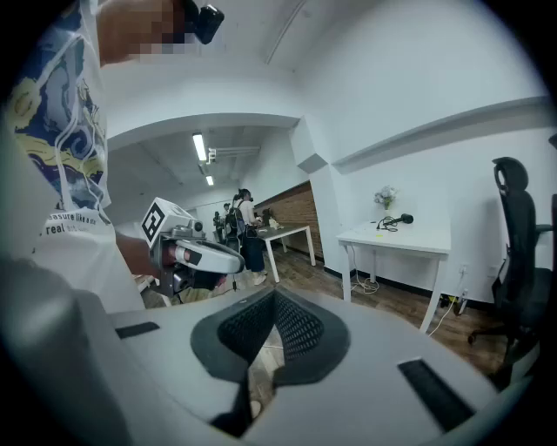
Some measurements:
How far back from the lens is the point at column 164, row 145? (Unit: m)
roughly 2.48 meters
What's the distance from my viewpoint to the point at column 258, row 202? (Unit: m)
roughly 4.45 meters
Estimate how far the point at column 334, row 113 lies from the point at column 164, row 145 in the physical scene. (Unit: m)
roughly 3.87 meters
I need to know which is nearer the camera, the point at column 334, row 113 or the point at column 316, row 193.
the point at column 334, row 113
